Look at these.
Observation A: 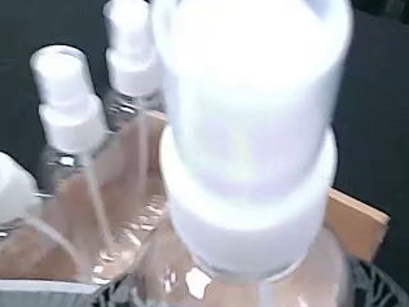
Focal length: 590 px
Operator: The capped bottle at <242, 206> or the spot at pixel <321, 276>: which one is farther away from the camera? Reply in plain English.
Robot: The spot at pixel <321, 276> is further.
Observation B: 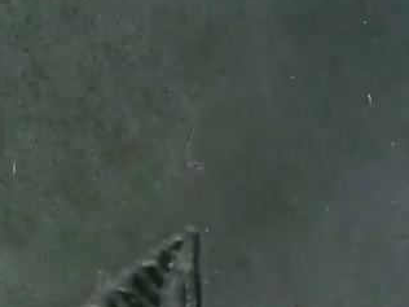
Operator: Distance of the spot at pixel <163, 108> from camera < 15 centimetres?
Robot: no
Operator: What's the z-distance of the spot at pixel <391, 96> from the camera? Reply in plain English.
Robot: Depth: 21.9 centimetres.
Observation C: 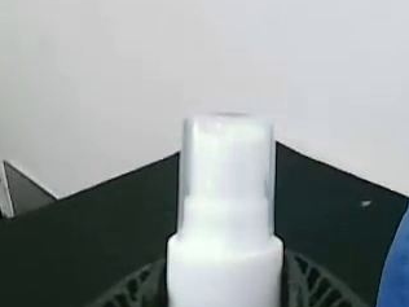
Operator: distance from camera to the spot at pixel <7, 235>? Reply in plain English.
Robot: About 40.3 centimetres.
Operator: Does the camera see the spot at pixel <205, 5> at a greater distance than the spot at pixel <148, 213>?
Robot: yes
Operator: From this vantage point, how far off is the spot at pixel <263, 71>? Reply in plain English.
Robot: Close to 54.4 centimetres.
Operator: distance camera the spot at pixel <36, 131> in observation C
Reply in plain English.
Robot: Roughly 99.3 centimetres.
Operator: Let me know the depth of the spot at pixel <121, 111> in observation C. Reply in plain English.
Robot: It's 75.9 centimetres away.
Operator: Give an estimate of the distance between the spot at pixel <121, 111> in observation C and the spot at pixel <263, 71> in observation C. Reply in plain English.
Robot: About 26.9 centimetres apart.
